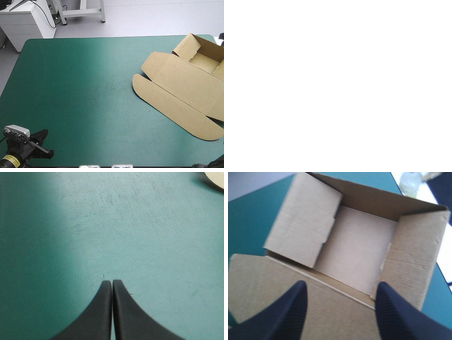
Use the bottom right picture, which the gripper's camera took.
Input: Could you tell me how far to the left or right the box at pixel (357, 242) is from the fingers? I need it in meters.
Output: From here, 0.041m right.
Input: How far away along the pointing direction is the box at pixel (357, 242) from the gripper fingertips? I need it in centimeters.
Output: About 28.6cm along the axis.
